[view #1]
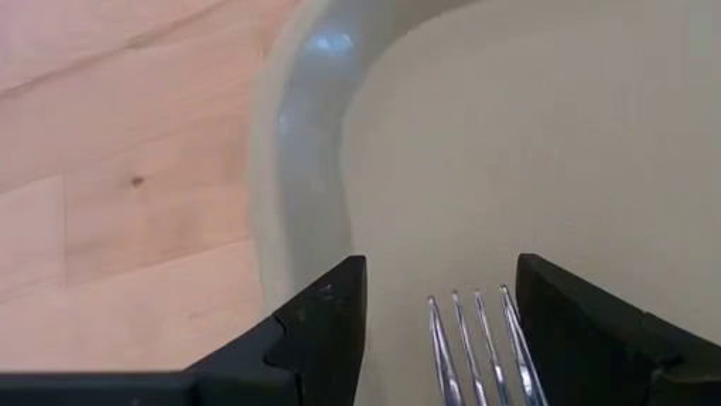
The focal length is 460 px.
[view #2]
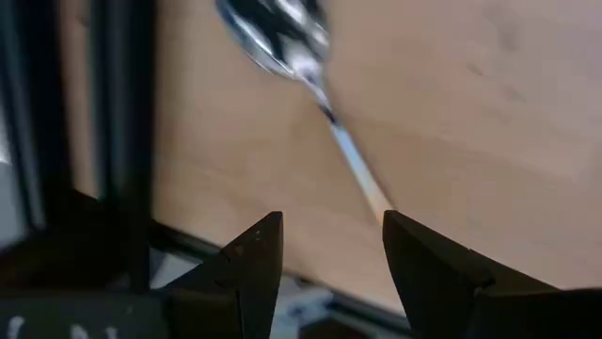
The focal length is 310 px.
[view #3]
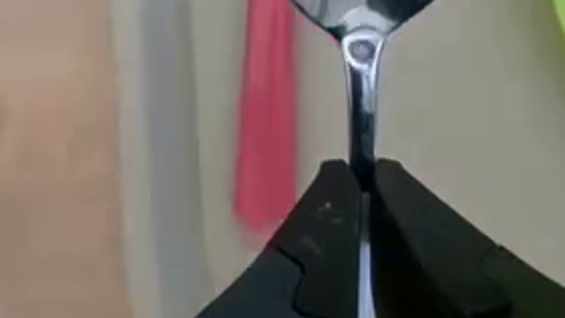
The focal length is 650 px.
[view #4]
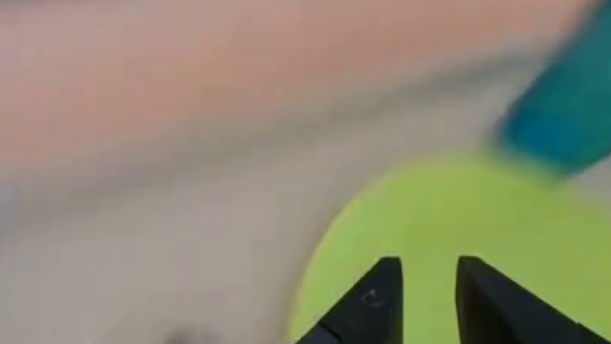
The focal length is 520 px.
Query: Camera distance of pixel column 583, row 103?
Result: 290 mm
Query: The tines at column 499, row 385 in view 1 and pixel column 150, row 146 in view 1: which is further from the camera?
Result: pixel column 150, row 146 in view 1
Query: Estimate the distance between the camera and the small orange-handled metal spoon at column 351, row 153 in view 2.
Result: 130 mm
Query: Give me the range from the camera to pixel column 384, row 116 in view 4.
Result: 325 mm
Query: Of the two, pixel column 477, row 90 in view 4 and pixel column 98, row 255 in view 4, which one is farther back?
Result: pixel column 477, row 90 in view 4
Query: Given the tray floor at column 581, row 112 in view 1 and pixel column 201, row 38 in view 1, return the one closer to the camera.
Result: the tray floor at column 581, row 112 in view 1
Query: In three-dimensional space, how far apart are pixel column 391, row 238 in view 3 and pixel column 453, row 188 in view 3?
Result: 140 mm
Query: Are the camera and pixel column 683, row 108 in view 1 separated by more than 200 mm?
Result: no
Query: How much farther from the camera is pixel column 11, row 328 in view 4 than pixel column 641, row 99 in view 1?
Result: 109 mm
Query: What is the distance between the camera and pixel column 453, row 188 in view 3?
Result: 215 mm
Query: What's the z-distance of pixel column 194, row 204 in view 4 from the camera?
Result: 270 mm
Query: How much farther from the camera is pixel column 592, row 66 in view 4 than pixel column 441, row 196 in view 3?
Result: 59 mm
